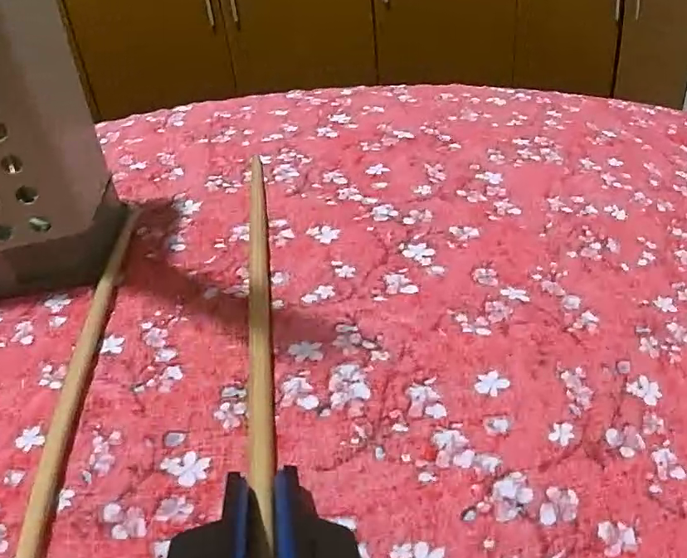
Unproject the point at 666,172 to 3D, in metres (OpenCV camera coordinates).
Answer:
(0.200, -0.073, 0.264)

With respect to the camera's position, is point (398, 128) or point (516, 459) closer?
point (516, 459)

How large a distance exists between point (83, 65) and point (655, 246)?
52.44 inches

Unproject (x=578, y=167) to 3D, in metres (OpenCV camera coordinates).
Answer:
(0.130, -0.064, 0.256)

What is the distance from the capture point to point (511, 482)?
0.403ft

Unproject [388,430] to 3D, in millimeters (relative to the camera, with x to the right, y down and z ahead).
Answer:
(13, 42, 137)

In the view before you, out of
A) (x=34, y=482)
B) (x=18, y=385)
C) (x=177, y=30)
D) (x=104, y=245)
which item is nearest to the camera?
(x=34, y=482)

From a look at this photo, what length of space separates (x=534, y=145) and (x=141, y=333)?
0.755 feet

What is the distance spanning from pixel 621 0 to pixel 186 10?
4.120ft

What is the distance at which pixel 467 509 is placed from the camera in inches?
4.67

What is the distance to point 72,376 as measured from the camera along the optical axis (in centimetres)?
15.0

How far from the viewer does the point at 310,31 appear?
47.77 inches

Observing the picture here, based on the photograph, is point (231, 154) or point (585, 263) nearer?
point (585, 263)

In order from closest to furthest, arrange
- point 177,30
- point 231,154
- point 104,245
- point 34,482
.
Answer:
point 34,482 < point 104,245 < point 231,154 < point 177,30

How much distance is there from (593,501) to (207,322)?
0.445 ft

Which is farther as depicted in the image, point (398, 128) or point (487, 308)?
point (398, 128)

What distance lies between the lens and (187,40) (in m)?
1.16

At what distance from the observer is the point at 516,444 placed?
132 millimetres

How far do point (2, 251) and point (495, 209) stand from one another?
0.21 m

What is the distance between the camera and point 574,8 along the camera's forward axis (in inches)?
49.00

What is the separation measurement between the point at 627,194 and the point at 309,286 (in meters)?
0.18

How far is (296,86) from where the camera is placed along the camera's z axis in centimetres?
130.8

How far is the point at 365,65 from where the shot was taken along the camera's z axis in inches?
51.17
